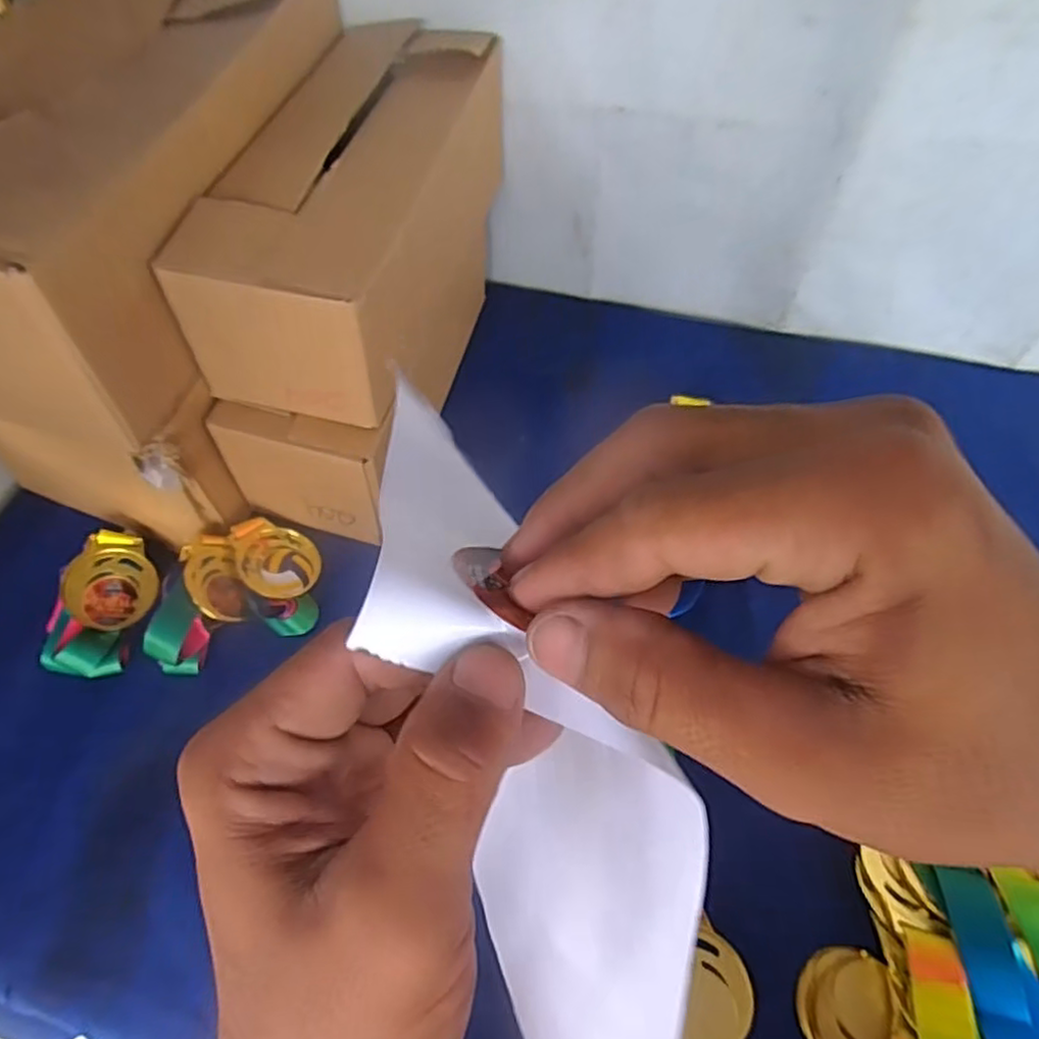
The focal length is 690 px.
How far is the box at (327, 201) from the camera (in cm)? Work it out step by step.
Endpoints: (360, 26), (360, 429)
True size ≈ 29.3 cm
Size in pixels = 429 - 26 = 403 px
Depth = focal length · true size / size in pixels = 690 · 29.3 / 403 = 50.2 cm
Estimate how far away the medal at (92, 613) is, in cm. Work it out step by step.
Endpoints: (124, 530), (85, 678)
True size ≈ 11.5 cm
Size in pixels = √((124 - 85)² + (678 - 530)²) = 153 px
Depth = focal length · true size / size in pixels = 690 · 11.5 / 153 = 51.9 cm
